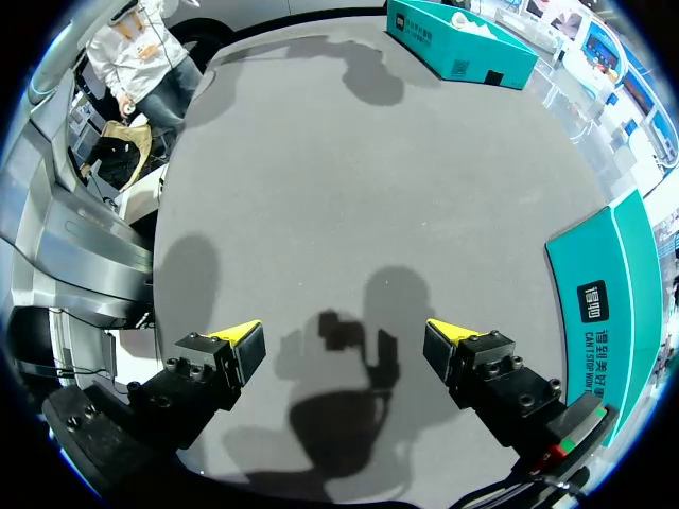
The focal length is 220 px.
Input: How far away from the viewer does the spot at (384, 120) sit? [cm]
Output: 33
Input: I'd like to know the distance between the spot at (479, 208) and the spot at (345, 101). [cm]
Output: 29
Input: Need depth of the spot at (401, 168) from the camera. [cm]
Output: 30
